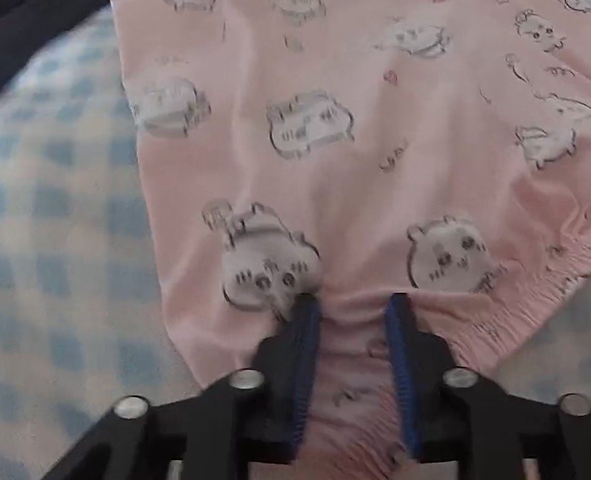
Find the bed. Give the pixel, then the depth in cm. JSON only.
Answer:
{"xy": [46, 229], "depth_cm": 12.9}

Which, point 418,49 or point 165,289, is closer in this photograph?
point 165,289

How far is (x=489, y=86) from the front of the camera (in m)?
0.174

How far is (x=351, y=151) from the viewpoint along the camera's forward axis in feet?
0.486

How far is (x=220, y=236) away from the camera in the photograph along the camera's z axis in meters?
0.127

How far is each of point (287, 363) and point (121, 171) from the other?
0.106m

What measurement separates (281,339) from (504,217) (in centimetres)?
10.1

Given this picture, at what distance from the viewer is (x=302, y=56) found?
186mm

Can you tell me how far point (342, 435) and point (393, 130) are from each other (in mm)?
121

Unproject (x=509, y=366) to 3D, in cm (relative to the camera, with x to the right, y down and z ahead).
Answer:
(8.3, 5.3, 13.1)

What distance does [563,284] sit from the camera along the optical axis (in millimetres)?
123

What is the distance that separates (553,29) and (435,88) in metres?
0.143

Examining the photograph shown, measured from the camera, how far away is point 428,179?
0.474 ft

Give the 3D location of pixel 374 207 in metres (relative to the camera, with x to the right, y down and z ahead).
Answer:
(0.029, -0.012, 0.140)

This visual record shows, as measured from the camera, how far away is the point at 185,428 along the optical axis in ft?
0.235

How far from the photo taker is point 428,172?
5.74 inches
